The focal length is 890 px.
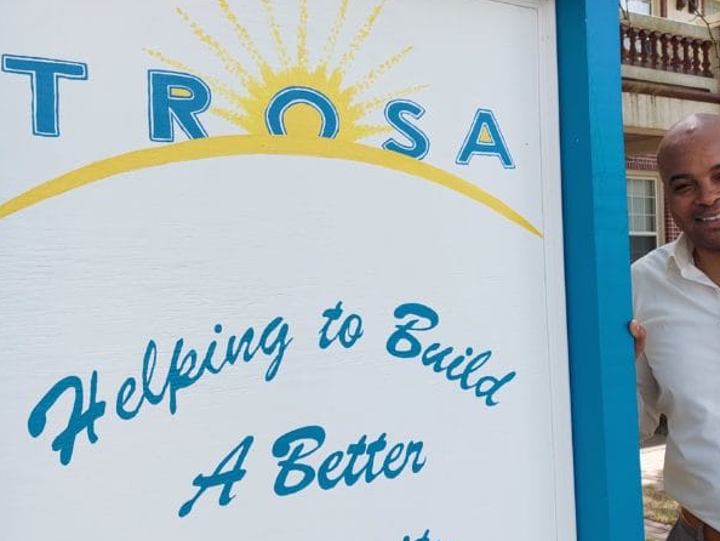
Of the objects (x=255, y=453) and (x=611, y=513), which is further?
(x=611, y=513)

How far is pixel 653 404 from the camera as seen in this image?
2.52m

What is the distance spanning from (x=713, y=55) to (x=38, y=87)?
41.5ft

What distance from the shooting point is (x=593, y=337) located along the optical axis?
6.04 feet

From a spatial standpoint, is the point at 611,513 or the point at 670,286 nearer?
the point at 611,513

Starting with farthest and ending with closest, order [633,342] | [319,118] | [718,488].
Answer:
1. [718,488]
2. [633,342]
3. [319,118]

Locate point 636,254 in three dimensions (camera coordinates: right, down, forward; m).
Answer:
(4.09, -0.24, 12.87)

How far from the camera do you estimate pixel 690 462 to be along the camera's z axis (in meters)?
2.30

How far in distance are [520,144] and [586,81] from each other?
20 centimetres

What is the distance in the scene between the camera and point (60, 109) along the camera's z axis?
53.4 inches

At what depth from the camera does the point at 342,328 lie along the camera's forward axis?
161 centimetres

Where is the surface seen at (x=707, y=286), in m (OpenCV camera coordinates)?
(0.92, 0.04, 2.30)

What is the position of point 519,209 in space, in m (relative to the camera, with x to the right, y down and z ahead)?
(0.33, -0.13, 1.83)

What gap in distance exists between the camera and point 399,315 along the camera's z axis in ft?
5.48

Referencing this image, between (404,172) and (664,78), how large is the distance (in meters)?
10.9

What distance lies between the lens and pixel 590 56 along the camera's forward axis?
6.12ft

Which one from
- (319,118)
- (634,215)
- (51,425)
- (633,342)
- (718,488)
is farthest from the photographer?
(634,215)

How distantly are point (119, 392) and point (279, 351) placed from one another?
0.92 ft

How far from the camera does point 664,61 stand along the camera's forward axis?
11.7 metres

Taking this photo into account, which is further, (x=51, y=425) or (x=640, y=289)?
(x=640, y=289)

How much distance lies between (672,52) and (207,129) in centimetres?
1179

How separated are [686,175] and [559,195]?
54 centimetres

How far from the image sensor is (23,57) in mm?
1338
